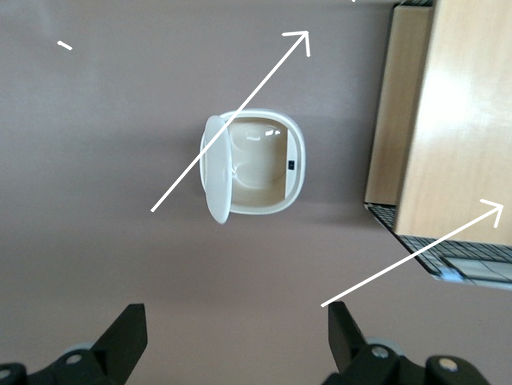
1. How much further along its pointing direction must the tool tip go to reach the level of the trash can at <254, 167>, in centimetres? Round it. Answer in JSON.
{"estimate_cm": 37}
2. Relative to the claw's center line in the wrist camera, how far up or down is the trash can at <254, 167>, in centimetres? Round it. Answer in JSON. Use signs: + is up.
{"up_cm": 5}
